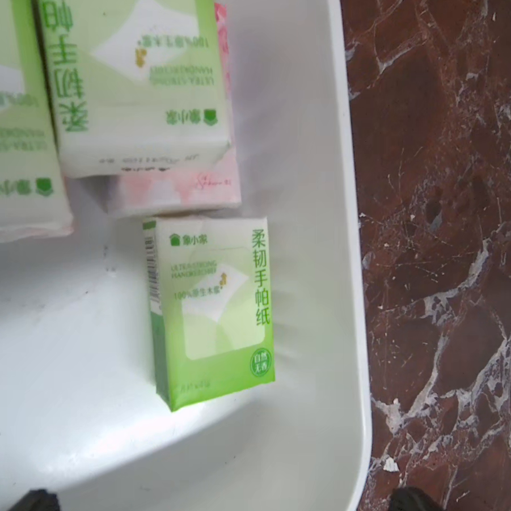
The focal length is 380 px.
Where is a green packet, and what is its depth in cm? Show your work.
Pixel: (208, 257)
Opposite edges: (204, 218), (219, 396)
Apparent size = sqrt((219 - 204)^2 + (396 - 218)^2) = 179 px
Physical size ≈ 7.1 cm
Depth = focal length * physical size / apparent size = 380 * 7.1 / 179 = 15.1 cm
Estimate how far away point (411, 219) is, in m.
0.258
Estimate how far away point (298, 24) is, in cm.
14.1
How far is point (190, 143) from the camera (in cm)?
11.9
